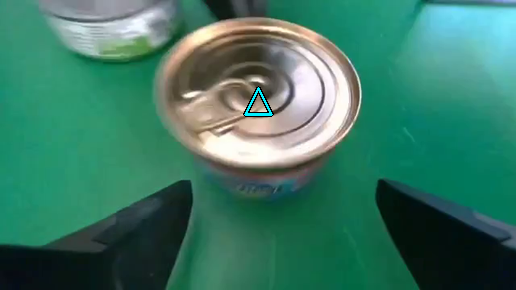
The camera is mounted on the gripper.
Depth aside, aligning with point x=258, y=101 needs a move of 1 centimeter left and 3 centimeters up.
